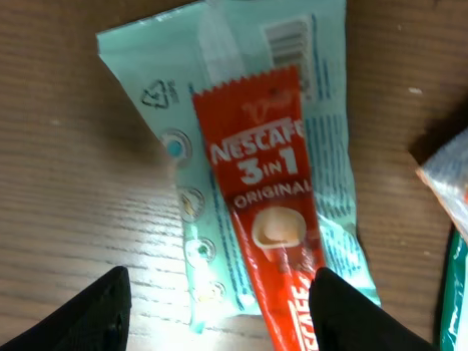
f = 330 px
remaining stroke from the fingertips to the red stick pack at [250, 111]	3 cm
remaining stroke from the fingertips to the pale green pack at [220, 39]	4 cm
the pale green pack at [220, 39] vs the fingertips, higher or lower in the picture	higher
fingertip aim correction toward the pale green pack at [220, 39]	0 cm right / 6 cm up
